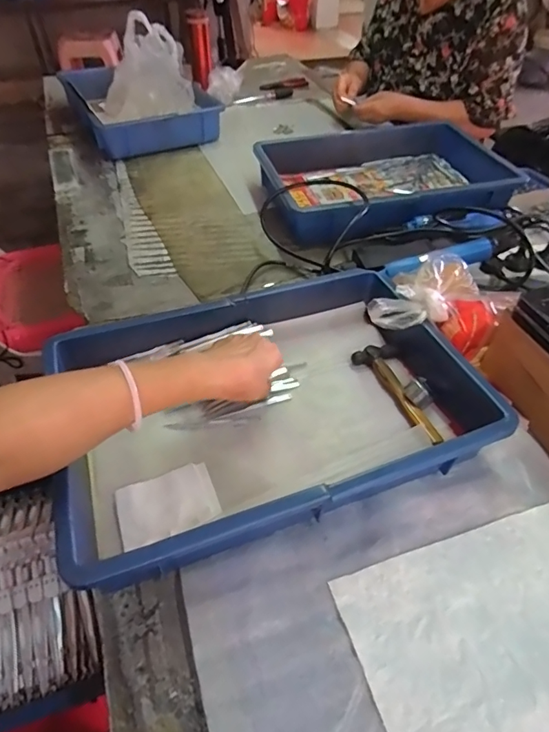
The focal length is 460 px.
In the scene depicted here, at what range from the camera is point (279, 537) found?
43.8cm

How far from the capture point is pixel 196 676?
1.204 feet

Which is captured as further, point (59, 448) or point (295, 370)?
point (295, 370)

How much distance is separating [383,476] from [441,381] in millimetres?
192

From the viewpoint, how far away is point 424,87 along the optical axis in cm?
111.0

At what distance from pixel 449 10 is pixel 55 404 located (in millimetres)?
1212

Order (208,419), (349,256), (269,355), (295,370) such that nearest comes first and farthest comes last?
1. (269,355)
2. (208,419)
3. (295,370)
4. (349,256)

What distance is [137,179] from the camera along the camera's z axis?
97.5cm

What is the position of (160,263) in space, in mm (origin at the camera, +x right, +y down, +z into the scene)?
(-189, -171, 766)

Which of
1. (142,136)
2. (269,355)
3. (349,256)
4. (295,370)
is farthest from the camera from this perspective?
(142,136)

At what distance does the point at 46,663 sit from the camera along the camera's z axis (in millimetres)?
476

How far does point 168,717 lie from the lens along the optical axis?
0.35m

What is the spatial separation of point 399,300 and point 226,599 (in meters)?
0.38

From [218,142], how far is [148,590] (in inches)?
41.92

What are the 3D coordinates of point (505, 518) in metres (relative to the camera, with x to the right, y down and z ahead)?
(0.231, 0.152, 0.462)

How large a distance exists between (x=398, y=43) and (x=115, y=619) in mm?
1330

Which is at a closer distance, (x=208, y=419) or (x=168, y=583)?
(x=168, y=583)

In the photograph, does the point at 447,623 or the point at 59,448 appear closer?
the point at 59,448

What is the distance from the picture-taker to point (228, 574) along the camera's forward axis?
1.342ft

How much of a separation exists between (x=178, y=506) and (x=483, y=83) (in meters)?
1.15

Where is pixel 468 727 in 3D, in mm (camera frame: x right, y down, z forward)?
(144, 268, 343)

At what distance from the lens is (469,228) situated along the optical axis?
0.79m

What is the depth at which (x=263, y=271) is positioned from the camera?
2.422 feet
